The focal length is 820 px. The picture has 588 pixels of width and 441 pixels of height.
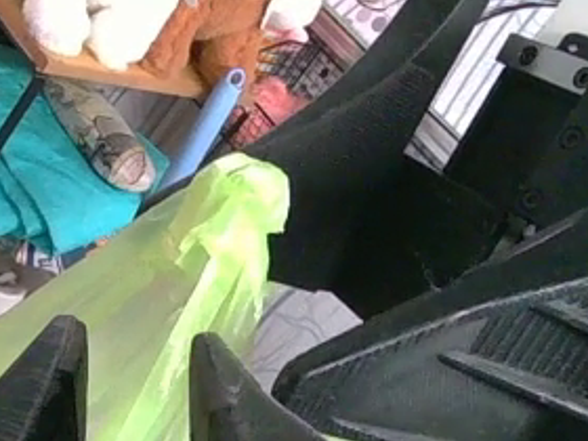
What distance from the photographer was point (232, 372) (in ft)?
0.39

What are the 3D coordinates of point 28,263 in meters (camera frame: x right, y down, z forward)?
(-0.235, 0.038, 0.701)

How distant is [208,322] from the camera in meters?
0.17

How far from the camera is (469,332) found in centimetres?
18.5

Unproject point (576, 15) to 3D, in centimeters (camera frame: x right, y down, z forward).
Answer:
(8.7, -6.4, 28.0)

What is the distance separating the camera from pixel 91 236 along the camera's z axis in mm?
720

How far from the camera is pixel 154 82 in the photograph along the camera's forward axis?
28.07 inches

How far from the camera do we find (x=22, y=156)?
2.248 feet

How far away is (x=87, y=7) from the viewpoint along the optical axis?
642 millimetres

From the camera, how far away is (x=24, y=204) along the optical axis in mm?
671

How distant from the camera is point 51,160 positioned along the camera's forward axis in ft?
2.32

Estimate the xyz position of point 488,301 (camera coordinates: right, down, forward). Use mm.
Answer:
(40, 17, 183)
